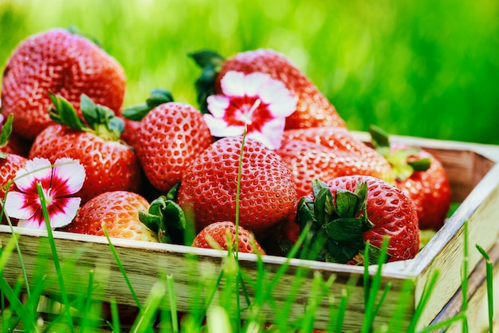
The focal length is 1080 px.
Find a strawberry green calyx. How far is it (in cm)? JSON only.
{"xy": [335, 223], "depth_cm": 28.7}
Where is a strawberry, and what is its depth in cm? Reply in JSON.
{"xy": [275, 69], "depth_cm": 36.7}
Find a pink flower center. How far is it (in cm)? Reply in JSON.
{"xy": [248, 112], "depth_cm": 34.2}
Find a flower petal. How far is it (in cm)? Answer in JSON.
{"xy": [221, 127], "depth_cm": 33.3}
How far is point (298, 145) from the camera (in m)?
0.33
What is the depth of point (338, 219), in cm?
28.8
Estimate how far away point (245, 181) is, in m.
0.30
